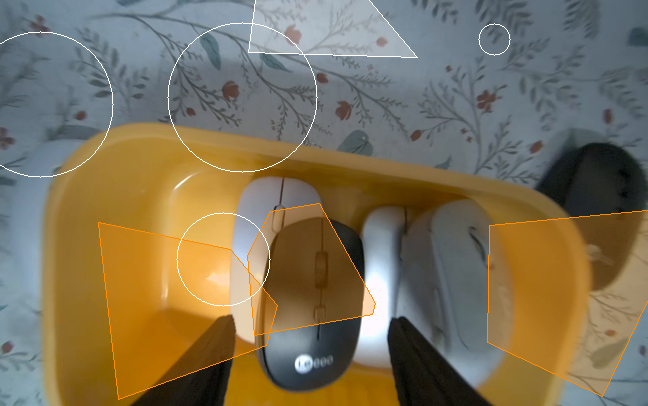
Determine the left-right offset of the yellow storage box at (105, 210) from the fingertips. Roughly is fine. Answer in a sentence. It comes to 11cm left.
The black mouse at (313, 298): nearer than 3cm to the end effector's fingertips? yes
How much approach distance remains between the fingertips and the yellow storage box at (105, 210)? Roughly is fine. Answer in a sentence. The yellow storage box at (105, 210) is 4cm ahead.
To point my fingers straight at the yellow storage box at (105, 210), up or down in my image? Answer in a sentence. Nudge it up.
